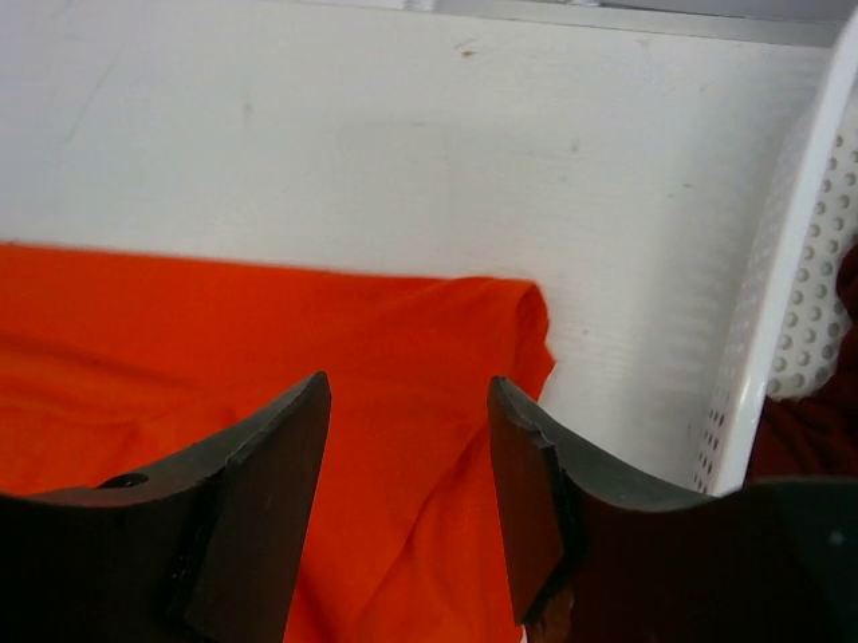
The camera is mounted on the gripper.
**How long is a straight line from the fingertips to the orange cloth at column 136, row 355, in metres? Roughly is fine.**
0.24

